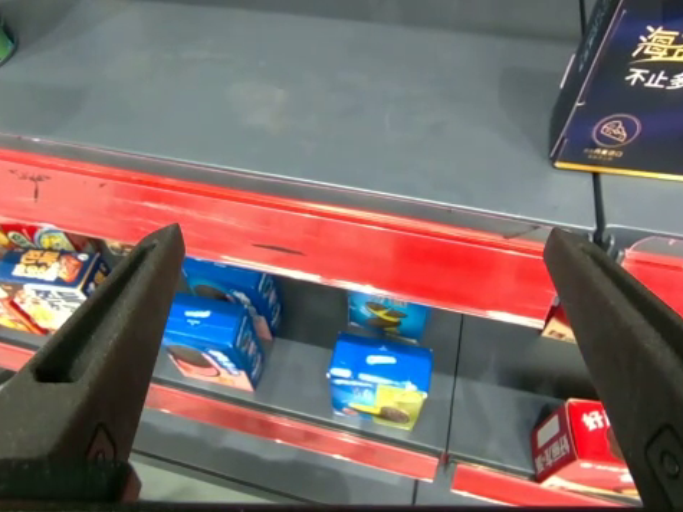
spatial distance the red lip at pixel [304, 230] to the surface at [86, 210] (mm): 122
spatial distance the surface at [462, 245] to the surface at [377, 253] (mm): 39
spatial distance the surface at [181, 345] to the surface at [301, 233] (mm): 354
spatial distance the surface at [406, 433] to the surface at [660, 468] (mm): 517
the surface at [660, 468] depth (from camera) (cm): 8.1
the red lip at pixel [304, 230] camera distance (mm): 226
